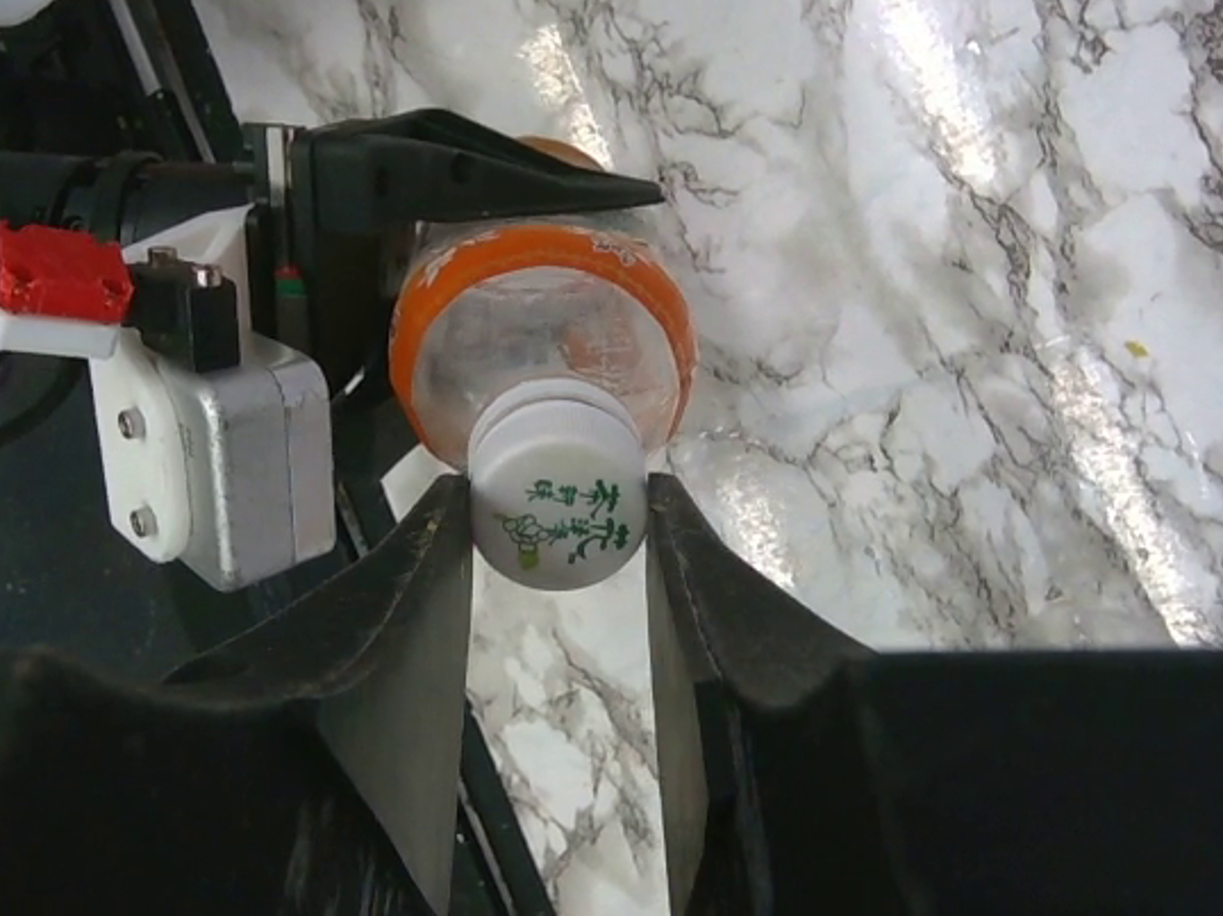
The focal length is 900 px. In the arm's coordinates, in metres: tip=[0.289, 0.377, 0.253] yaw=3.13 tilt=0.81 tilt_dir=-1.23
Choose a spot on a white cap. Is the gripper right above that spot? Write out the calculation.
White cap: pixel (555, 487)
Where the gripper would land: (563, 493)
Error right in the image ≈ 0.004 m
Error up in the image ≈ 0.004 m
Image right, in the arm's axes = (cos(yaw), sin(yaw)) = (cos(3.13), sin(3.13)) = (-1.000, 0.012)
Image up, in the arm's axes = (-sin(yaw), cos(yaw)) = (-0.012, -1.000)
Move = error right · image right + error up · image up = 0.004 · (-1.000, 0.012) + 0.004 · (-0.012, -1.000) = (-0.004, -0.004) m
New position = tip + move = (0.289, 0.377) + (-0.004, -0.004) = (0.285, 0.373) m
Distance to move = √((-0.004)² + (-0.004)²) = 0.006 m
Lined up (within 0.02 m)? 0.006 < 0.02, so yes
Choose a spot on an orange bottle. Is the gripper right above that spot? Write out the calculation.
Orange bottle: pixel (537, 312)
Where the gripper would land: (563, 493)
Error right in the image ≈ -0.018 m
Error up in the image ≈ 0.028 m
Image right, in the arm's axes = (cos(yaw), sin(yaw)) = (cos(3.13), sin(3.13)) = (-1.000, 0.012)
Image up, in the arm's axes = (-sin(yaw), cos(yaw)) = (-0.012, -1.000)
Move = error right · image right + error up · image up = -0.018 · (-1.000, 0.012) + 0.028 · (-0.012, -1.000) = (0.018, -0.028) m
New position = tip + move = (0.289, 0.377) + (0.018, -0.028) = (0.307, 0.349) m
Distance to move = √(0.018² + (-0.028)²) = 0.033 m
Lined up (within 0.02 m)? 0.033 ≥ 0.02, so no
